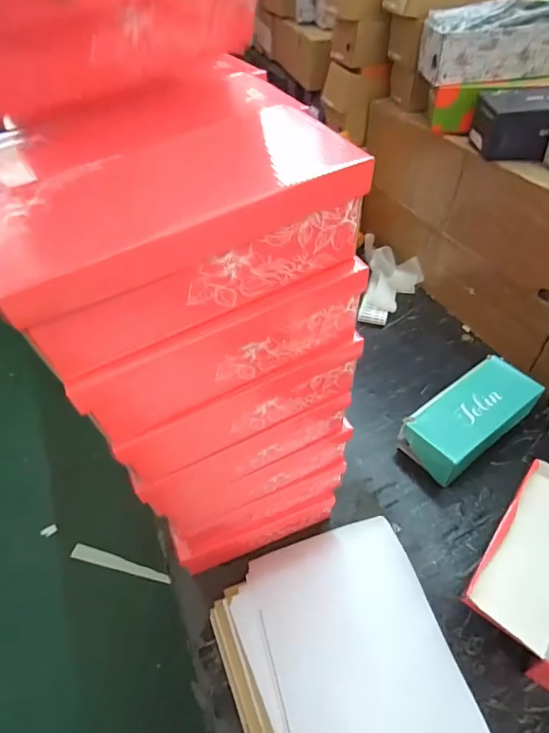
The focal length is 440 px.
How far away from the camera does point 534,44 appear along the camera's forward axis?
93.4 cm

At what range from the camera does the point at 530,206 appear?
34.50 inches

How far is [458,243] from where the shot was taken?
1124 millimetres

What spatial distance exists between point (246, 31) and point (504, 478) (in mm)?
866

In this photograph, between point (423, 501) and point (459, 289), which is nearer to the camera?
point (423, 501)

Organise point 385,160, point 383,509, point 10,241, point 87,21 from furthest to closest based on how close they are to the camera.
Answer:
point 385,160 > point 383,509 > point 87,21 > point 10,241

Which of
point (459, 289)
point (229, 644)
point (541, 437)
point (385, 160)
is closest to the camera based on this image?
point (229, 644)

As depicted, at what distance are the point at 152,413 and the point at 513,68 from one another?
1068 millimetres

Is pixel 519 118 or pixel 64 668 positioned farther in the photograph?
pixel 64 668

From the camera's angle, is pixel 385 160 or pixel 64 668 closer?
pixel 385 160

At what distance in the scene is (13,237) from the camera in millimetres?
301

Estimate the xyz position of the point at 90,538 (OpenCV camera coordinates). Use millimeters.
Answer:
(-712, 669, 1710)

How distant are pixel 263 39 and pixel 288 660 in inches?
79.50

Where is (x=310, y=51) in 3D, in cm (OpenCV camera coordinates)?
(11.3, -98.2, 140.5)

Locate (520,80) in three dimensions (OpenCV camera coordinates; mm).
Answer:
(540, -626, 978)

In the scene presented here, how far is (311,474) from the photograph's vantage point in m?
0.712

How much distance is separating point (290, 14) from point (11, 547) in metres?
2.179

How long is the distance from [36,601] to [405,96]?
6.577 feet

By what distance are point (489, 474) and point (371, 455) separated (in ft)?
0.792

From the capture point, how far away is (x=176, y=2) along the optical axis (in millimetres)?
388

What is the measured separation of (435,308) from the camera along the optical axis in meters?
1.265

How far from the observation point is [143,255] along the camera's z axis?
0.989ft

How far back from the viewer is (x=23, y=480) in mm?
1849
